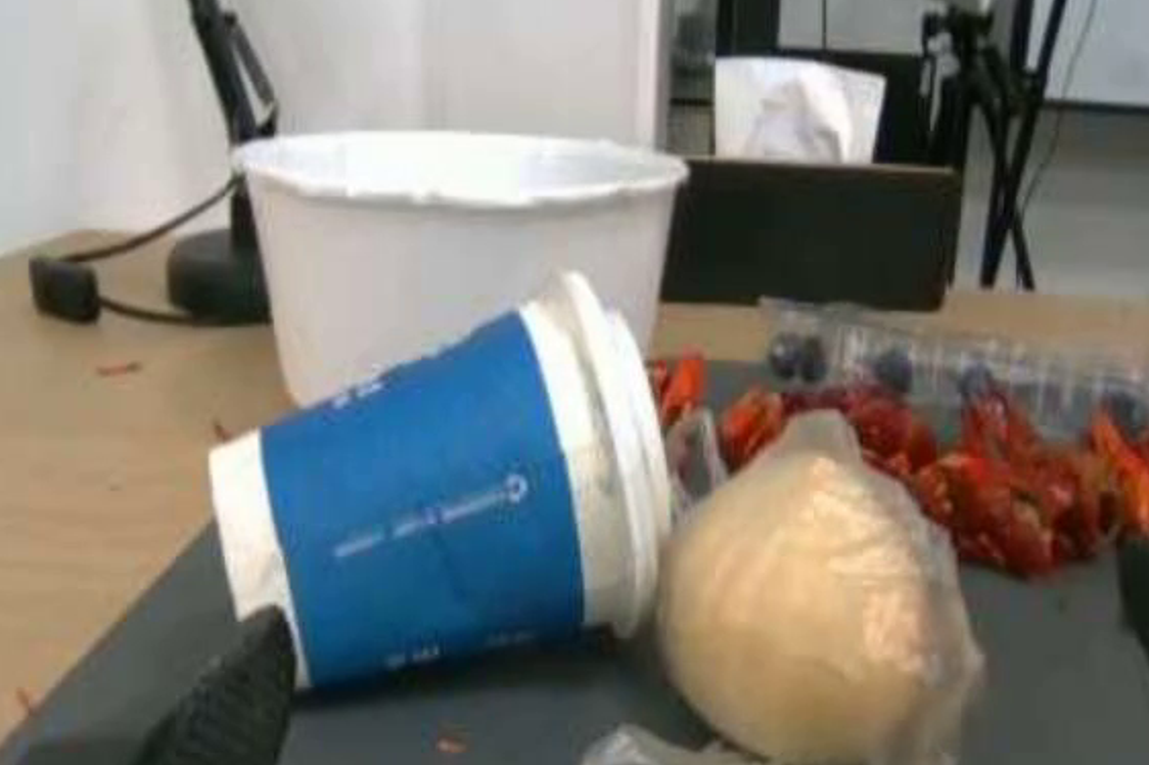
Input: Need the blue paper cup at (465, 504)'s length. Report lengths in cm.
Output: approximately 12.6 cm
